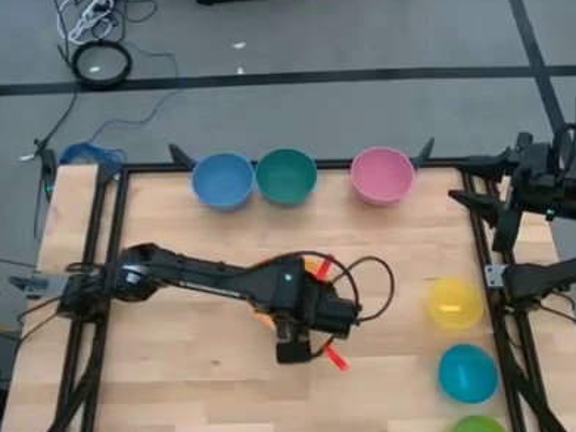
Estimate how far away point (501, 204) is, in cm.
64.6
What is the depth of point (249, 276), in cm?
65.9
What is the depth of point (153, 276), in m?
0.659
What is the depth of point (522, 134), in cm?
67.9
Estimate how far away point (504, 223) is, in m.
0.613
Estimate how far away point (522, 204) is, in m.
0.649
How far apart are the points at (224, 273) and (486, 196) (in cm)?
38.3
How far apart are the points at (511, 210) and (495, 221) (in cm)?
3.7
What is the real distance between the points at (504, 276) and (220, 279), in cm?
60.1
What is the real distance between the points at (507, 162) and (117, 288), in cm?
60.7
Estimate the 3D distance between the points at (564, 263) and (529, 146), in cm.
37.7
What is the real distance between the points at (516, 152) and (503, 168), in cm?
2.8
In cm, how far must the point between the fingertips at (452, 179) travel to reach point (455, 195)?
3.2
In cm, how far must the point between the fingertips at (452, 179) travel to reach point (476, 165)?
3.9
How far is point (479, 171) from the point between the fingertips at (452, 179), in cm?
4.3
